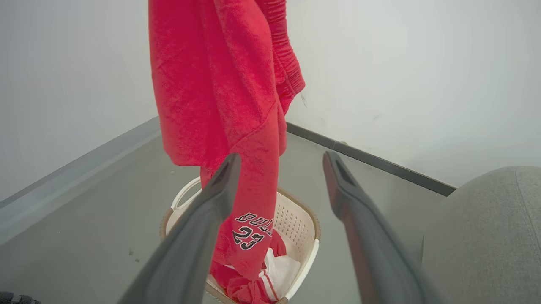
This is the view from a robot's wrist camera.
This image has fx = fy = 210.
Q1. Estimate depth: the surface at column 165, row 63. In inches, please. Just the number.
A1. 5.3

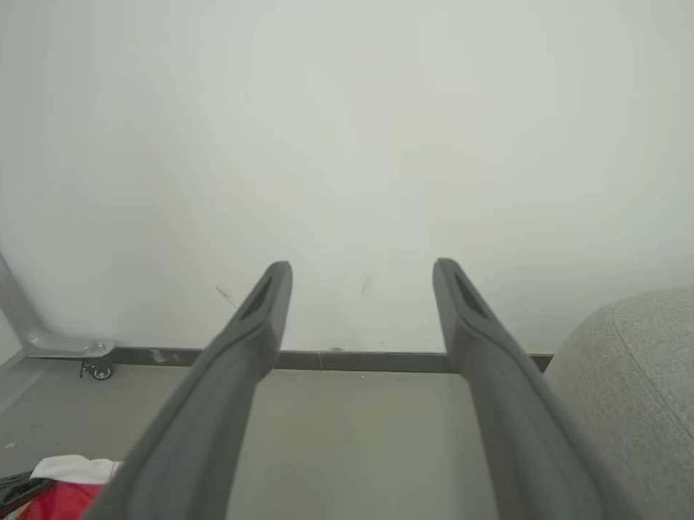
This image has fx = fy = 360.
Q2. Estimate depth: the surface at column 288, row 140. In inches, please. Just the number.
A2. 21.1

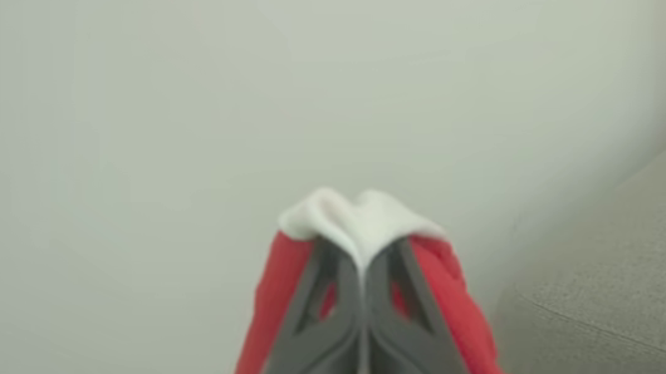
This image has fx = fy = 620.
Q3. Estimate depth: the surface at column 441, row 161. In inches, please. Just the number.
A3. 34.4

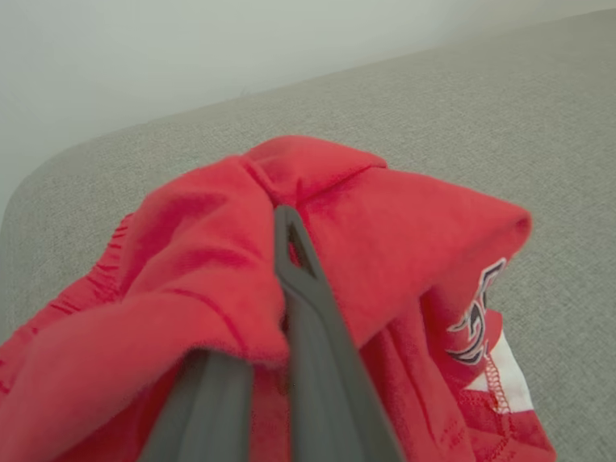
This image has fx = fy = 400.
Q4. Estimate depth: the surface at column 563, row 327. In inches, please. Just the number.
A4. 8.8

